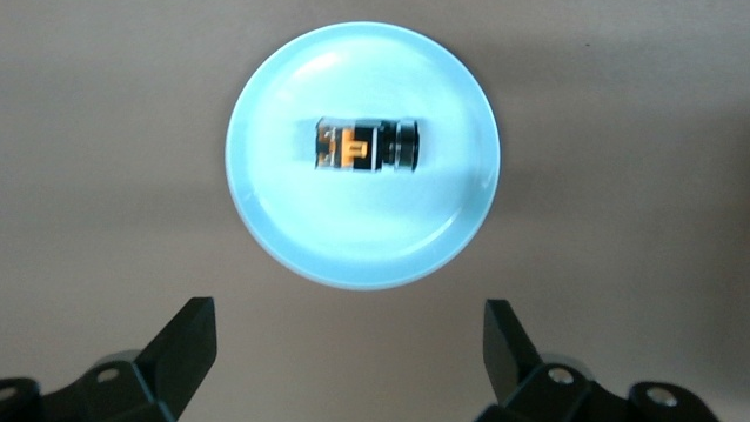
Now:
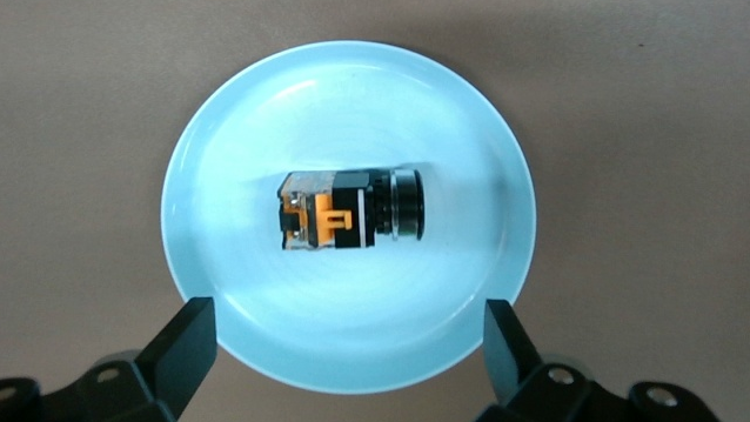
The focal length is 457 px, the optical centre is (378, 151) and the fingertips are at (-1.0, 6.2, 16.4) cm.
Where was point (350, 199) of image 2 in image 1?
[367, 134]
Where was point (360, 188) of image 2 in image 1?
[375, 127]
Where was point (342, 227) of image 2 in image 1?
[359, 155]
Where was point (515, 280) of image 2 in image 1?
[480, 211]
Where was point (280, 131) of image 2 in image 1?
[319, 85]
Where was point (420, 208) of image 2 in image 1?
[415, 148]
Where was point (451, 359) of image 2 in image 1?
[428, 266]
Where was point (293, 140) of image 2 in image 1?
[327, 93]
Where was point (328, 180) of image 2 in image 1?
[352, 122]
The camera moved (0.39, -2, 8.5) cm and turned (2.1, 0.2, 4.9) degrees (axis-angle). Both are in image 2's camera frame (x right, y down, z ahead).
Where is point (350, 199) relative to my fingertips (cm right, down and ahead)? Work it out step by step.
Match in image 1: (367, 134)
Lens distortion: small
Without the rotation = (367, 134) rotated by (-2.1, -0.2, -4.9) degrees = (365, 152)
Parallax in y = 152 - 199 = -47 px
Pixels from centre = 152 - 151 = 1 px
Depth = (focal length × move down - pixels from centre × move ahead) / parallax = (457 × (-2) - 1 × 8.5) / (-47) = (-914 - 8.5) / (-47) = -922.5 / (-47) = 19.6 cm
Right of the camera = (x - centre x) × depth / focal length = (350 - 378) × 19.6 / 457 = -1.2 cm
Down from the camera = (y - centre y) × depth / focal length = (199 - 151) × 19.6 / 457 = 2.1 cm
Offset = (right, down, depth) - fingertips = (-1.2, 2.1, 19.6) - (-1.0, 6.2, 16.4) = (-0.2, -4.1, 3.2) cm
If I closed now, would that point be between the fingertips? no
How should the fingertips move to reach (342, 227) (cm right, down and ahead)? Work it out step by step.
Match in image 1: (359, 155)
Lens distortion: small
Without the rotation = (359, 155) rotated by (-2.1, -0.2, -4.9) degrees = (359, 173)
Parallax in y = 173 - 227 = -54 px
Pixels from centre = 173 - 151 = 22 px
Depth = (focal length × move down - pixels from centre × move ahead) / parallax = (457 × (-2) - 22 × 8.5) / (-54) = (-914 - 187) / (-54) = -1101 / (-54) = 20.4 cm
Right of the camera = (x - centre x) × depth / focal length = (342 - 378) × 20.4 / 457 = -1.6 cm
Down from the camera = (y - centre y) × depth / focal length = (227 - 151) × 20.4 / 457 = 3.4 cm
Offset = (right, down, depth) - fingertips = (-1.6, 3.4, 20.4) - (-1.0, 6.2, 16.4) = (-0.6, -2.8, 4.0) cm
If I closed now, would that point be between the fingertips? no
